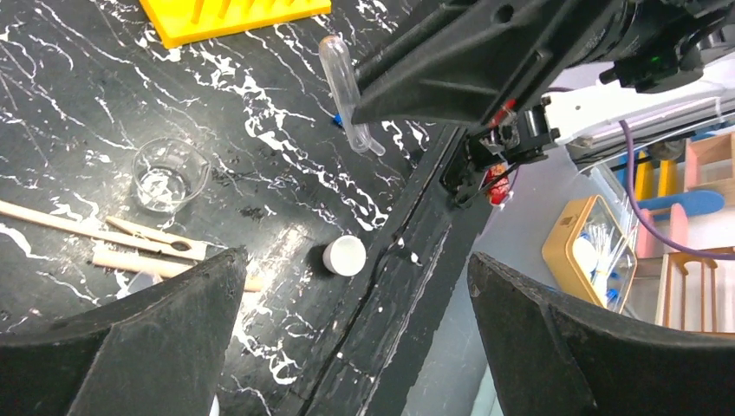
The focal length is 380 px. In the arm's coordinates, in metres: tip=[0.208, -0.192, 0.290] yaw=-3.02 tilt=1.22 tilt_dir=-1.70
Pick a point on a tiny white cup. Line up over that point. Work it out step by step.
Tiny white cup: at (345, 255)
Spot straight below the gripper: (201, 289)
Gap right in the image ≈ 0.140 m
Gap up in the image ≈ 0.041 m
Image right, in the arm's axes = (cos(yaw), sin(yaw)) = (cos(-3.02), sin(-3.02)) = (-0.993, -0.121)
Image up, in the arm's axes = (-sin(yaw), cos(yaw)) = (0.121, -0.993)
Move = gap right × image right + gap up × image up = 0.140 × (-0.993, -0.121) + 0.041 × (0.121, -0.993) = (-0.134, -0.058) m
Goal = tip + move = (0.208, -0.192) + (-0.134, -0.058) = (0.074, -0.250) m
Distance to move = √((-0.134)² + (-0.058)²) = 0.146 m
Lined up before the move (within 0.02 m)? 0.146 ≥ 0.02, so no
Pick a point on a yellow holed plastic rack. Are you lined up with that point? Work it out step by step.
Yellow holed plastic rack: at (190, 21)
Spot straight below the gripper: (201, 289)
Gap right in the image ≈ -0.047 m
Gap up in the image ≈ 0.282 m
Image right, in the arm's axes = (cos(yaw), sin(yaw)) = (cos(-3.02), sin(-3.02)) = (-0.993, -0.121)
Image up, in the arm's axes = (-sin(yaw), cos(yaw)) = (0.121, -0.993)
Move = gap right × image right + gap up × image up = -0.047 × (-0.993, -0.121) + 0.282 × (0.121, -0.993) = (0.081, -0.274) m
Goal = tip + move = (0.208, -0.192) + (0.081, -0.274) = (0.289, -0.466) m
Distance to move = √(0.081² + (-0.274)²) = 0.286 m
Lined up (within 0.02 m)? 0.286 ≥ 0.02, so no
